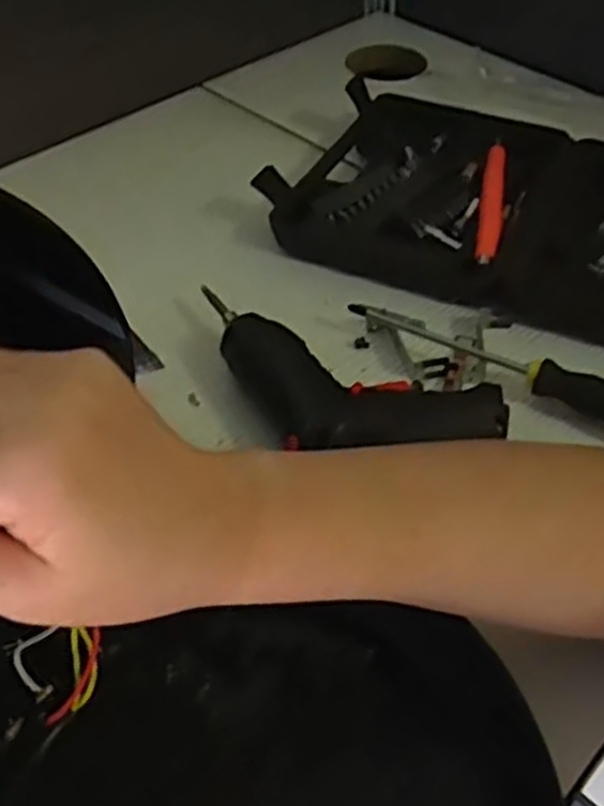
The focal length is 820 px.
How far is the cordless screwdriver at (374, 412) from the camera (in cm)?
47.9
